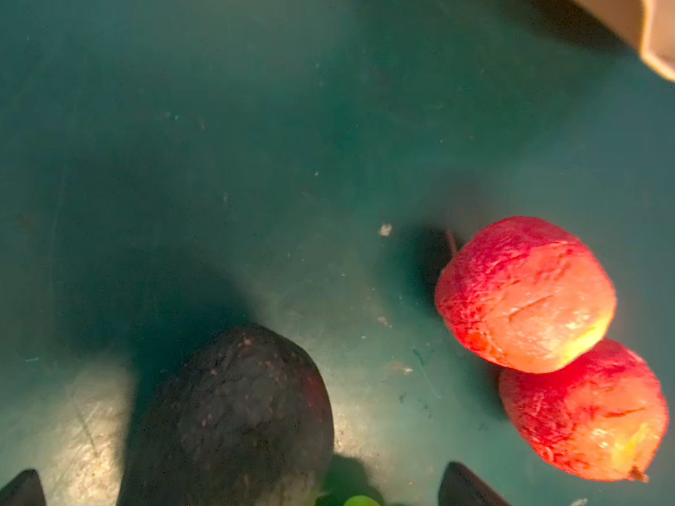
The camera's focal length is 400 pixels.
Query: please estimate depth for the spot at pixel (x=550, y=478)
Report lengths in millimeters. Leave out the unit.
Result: 249
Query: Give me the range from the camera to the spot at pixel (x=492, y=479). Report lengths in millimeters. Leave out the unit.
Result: 230
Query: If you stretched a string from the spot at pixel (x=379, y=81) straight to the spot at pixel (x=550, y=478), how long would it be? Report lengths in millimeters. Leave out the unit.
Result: 215
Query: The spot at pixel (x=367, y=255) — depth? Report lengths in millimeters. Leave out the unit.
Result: 182
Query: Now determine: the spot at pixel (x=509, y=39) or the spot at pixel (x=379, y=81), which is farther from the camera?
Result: spot at pixel (x=509, y=39)
